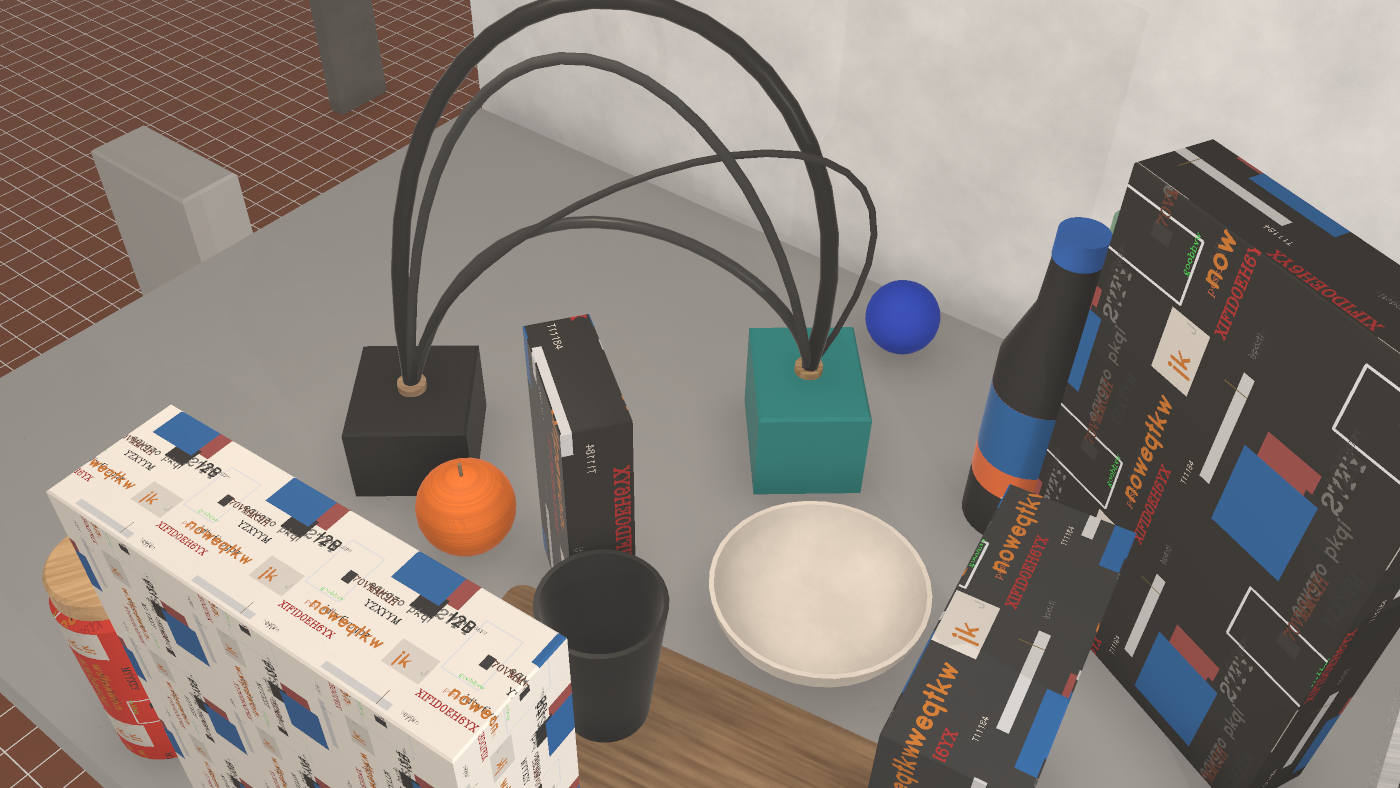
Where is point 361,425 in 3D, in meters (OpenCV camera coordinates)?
(-0.220, 0.020, 0.807)

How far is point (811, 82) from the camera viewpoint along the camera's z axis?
980 millimetres

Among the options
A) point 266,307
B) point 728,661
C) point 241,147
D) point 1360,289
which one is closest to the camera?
point 1360,289

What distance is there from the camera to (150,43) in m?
2.818

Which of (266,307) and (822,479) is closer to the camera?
(822,479)

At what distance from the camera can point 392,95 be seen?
8.776ft

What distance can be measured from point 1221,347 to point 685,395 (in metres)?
0.422

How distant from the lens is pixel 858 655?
753mm

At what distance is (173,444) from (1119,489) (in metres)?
0.491

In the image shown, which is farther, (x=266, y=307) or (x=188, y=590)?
(x=266, y=307)

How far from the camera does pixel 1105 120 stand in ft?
2.775

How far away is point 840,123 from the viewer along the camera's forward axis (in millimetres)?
985

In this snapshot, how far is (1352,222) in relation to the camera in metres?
0.782

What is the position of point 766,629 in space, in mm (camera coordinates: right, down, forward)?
(41, 145, 766)

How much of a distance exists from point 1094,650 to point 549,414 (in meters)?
0.369

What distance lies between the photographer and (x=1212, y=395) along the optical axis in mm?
606

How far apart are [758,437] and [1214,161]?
32.8 cm
